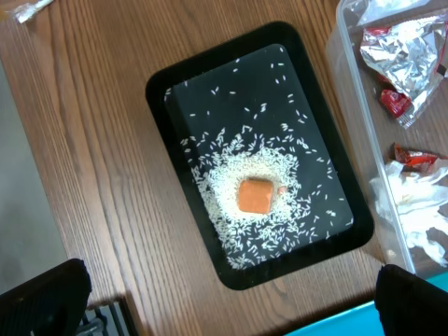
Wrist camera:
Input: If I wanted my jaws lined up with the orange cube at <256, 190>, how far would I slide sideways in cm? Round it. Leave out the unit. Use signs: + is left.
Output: -3
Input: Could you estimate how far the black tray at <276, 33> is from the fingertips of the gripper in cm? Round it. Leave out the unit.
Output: 34
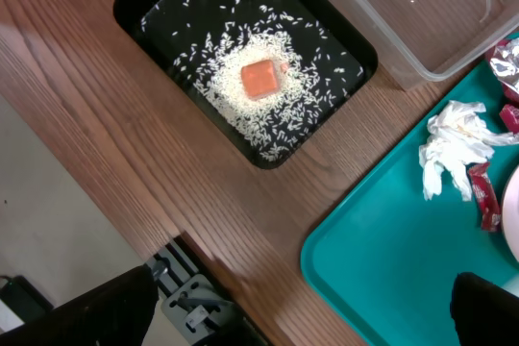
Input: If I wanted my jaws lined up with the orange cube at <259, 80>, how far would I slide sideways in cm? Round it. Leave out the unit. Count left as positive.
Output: 5
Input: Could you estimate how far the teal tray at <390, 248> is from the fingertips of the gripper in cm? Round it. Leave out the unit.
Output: 32
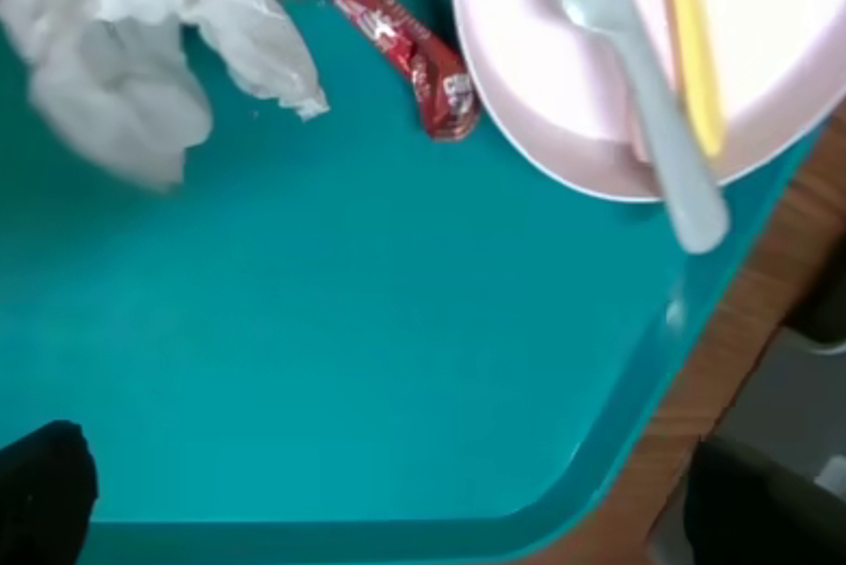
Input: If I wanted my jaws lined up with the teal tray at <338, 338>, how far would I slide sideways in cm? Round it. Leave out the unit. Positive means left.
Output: 2
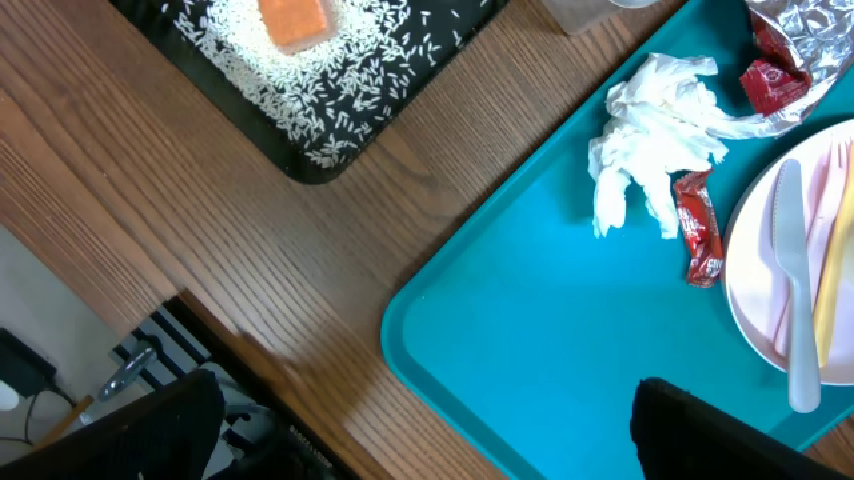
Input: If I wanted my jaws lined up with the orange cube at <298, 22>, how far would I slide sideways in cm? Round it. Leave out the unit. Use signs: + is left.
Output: 8
